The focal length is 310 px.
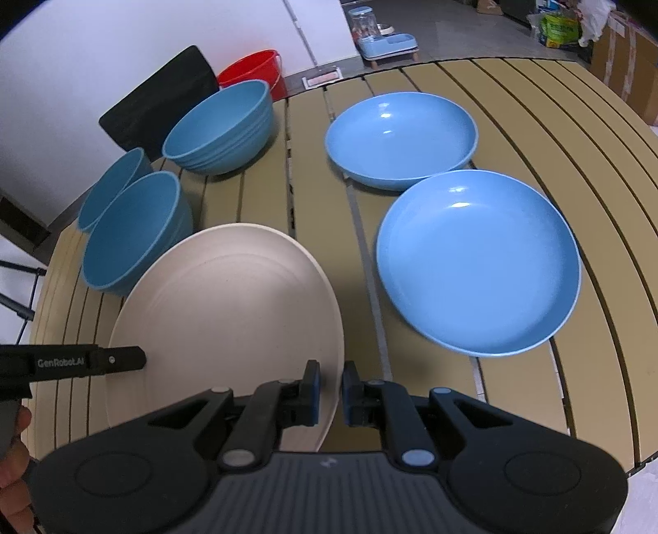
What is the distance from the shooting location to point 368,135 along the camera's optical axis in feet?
0.895

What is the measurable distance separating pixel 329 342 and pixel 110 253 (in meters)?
0.295

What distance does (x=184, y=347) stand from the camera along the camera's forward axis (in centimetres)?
18.8

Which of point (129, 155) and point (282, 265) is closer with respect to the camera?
point (282, 265)

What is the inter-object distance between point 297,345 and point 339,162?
0.164 m

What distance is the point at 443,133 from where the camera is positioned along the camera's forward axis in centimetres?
24.7

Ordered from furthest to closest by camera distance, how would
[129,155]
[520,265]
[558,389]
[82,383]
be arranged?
1. [129,155]
2. [82,383]
3. [520,265]
4. [558,389]

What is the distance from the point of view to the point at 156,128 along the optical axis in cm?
67.5

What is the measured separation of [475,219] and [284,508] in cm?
21.7

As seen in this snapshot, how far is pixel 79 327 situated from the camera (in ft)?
1.096

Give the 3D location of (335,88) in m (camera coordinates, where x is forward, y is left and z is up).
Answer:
(0.360, -0.009, 0.293)

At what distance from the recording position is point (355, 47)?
114.6cm

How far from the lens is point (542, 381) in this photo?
0.520 ft

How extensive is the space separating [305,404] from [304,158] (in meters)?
0.283

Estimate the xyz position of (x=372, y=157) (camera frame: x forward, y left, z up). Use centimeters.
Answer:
(26.3, -4.0, 13.0)

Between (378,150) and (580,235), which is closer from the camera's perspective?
(580,235)

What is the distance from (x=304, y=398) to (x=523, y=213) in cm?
19.7

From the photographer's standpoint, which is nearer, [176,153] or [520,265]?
[520,265]

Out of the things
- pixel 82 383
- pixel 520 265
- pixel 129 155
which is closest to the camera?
pixel 520 265

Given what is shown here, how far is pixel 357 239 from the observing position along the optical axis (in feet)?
0.798

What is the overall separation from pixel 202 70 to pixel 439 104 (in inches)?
29.12

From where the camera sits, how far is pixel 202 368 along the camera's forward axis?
0.182 metres

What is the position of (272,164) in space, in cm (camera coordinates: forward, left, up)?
(31.9, 6.5, 14.9)
